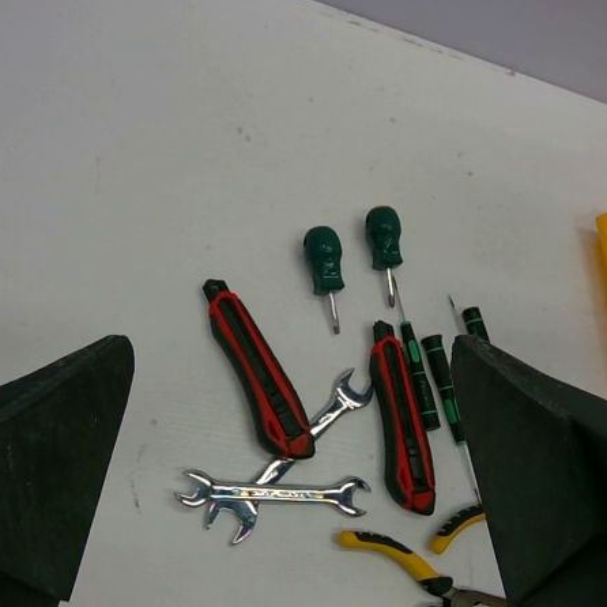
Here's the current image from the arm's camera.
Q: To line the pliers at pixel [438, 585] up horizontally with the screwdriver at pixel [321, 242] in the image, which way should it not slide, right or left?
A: right
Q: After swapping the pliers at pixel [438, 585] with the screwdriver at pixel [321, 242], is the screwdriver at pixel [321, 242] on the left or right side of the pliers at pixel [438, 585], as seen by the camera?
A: right
